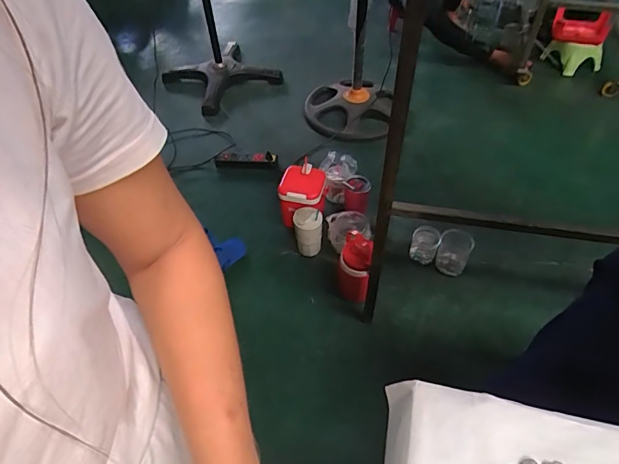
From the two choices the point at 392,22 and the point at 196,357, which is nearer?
the point at 196,357

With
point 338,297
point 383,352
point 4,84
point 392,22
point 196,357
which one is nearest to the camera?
point 4,84

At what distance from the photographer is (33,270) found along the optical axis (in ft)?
0.633

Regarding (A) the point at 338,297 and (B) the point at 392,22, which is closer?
(A) the point at 338,297

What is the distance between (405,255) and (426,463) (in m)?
1.195

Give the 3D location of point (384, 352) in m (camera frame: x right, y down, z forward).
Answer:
(0.212, 0.341, 1.237)

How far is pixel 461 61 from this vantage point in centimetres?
225.6

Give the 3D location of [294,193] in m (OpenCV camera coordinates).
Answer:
(-0.054, -0.135, 1.532)

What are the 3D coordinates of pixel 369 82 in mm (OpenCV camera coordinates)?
(324, -813, 2380)

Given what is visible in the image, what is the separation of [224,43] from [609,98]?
6.763 feet

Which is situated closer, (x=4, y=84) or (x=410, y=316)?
(x=4, y=84)

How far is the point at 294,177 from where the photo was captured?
1.578m

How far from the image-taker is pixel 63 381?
211 millimetres

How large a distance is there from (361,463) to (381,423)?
0.114m

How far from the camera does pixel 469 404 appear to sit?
1.434ft

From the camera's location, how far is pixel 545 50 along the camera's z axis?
2003 mm

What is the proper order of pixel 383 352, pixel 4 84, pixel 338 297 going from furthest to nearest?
pixel 338 297, pixel 383 352, pixel 4 84

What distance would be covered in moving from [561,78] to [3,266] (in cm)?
242.2

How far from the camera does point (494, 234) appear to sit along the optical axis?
4.747 ft

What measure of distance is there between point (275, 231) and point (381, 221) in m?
0.672

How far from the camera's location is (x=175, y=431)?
14.21 inches

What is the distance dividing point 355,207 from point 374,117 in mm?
588

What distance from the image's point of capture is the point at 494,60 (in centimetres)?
218.0
